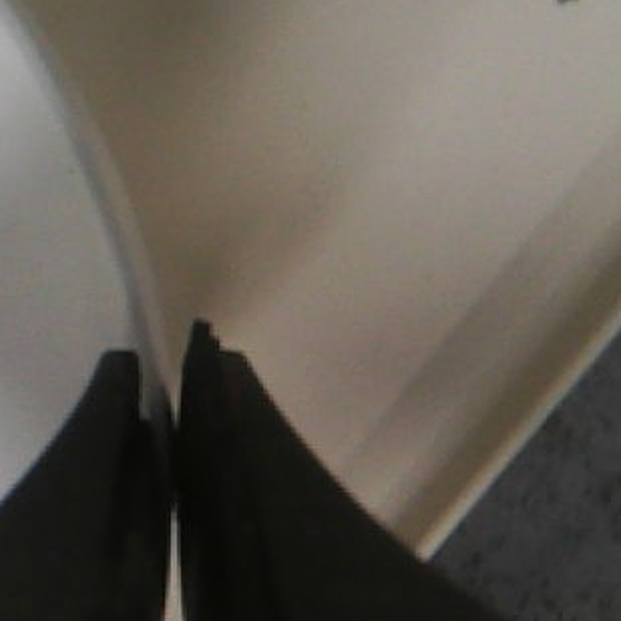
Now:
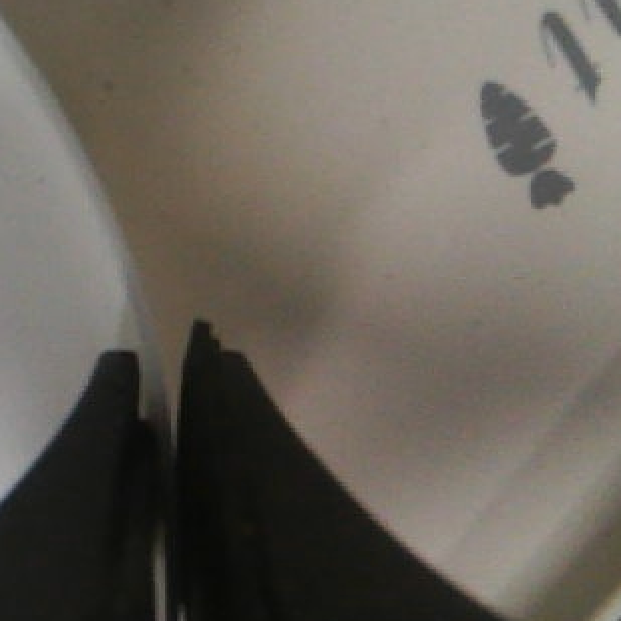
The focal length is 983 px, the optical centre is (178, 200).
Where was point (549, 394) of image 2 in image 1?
[569, 155]
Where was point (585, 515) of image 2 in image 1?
[598, 255]
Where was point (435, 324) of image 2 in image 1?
[478, 97]
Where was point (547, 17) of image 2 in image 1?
out of view
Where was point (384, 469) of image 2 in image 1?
[435, 216]
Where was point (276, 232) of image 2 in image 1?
[353, 20]
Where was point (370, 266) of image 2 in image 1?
[427, 49]
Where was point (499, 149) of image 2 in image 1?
out of view
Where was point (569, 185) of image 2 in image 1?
out of view
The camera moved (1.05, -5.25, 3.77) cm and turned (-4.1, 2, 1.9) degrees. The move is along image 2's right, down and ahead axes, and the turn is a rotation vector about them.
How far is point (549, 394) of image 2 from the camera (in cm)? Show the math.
Same point in image 1: (569, 155)
Lens distortion: small
Corrected for the turn = (569, 155) rotated by (4.1, -2, -1.9) degrees = (529, 73)
Disparity in y = 73 - 394 = -321 px
Pixels from centre = 73 - 200 = -127 px
Depth = (focal length · move down - pixels from centre · move ahead) / disparity = (983 · (-5.25) - (-127) · 3.77) / (-321) = (-5160.75 - (-478.79)) / (-321) = -4681.96 / (-321) = 14.6 cm
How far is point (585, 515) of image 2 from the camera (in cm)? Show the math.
Same point in image 1: (598, 255)
Lens distortion: small
Corrected for the turn = (598, 255) rotated by (4.1, -2, -1.9) degrees = (558, 171)
Disparity in y = 171 - 515 = -344 px
Pixels from centre = 171 - 200 = -29 px
Depth = (focal length · move down - pixels from centre · move ahead) / disparity = (983 · (-5.25) - (-29) · 3.77) / (-344) = (-5160.75 - (-109.33)) / (-344) = -5051.42 / (-344) = 14.7 cm
